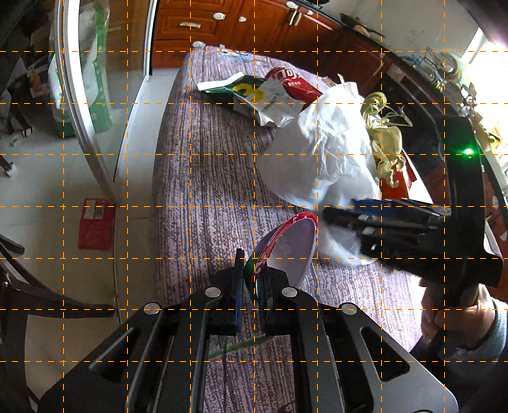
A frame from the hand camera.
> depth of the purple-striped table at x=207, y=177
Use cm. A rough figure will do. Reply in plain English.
Close to 17 cm.
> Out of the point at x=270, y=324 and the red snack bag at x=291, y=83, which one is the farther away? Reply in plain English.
It would be the red snack bag at x=291, y=83.
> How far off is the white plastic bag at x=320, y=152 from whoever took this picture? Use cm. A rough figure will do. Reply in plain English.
It's 14 cm away.
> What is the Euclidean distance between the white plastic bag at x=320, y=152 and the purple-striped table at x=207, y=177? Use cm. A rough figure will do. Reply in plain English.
About 10 cm.
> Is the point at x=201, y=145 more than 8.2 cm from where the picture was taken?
Yes.
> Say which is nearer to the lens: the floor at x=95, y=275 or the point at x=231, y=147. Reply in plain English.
It's the point at x=231, y=147.
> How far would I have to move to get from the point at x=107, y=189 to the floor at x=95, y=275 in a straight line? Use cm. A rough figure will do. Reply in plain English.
About 28 cm, straight-line.
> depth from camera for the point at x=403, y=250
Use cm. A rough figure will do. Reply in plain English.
Approximately 9 cm.
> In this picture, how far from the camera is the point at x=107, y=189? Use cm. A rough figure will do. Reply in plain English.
Depth: 48 cm.
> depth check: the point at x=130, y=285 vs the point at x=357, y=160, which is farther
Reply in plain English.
The point at x=130, y=285 is further away.
